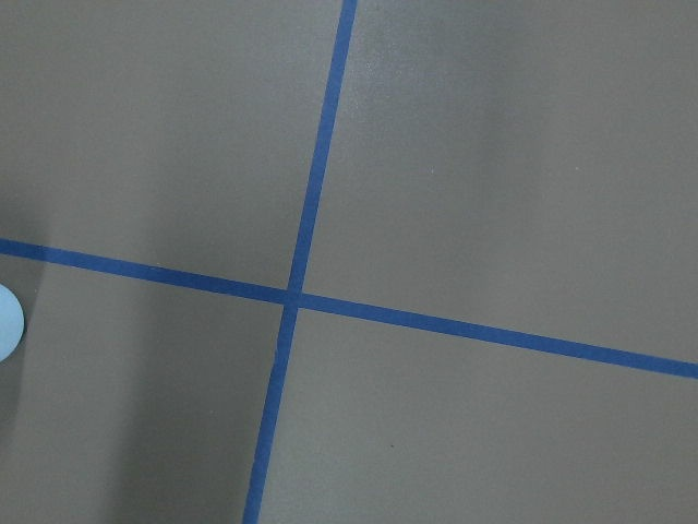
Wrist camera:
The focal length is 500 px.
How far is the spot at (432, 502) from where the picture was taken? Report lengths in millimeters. 334 mm
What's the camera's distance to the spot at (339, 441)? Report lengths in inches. 13.2 in
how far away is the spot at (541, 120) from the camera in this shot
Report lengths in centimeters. 35.3 cm
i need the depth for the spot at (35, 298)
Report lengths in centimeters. 33.6 cm
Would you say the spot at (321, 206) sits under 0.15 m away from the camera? Nope
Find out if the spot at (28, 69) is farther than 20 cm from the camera Yep
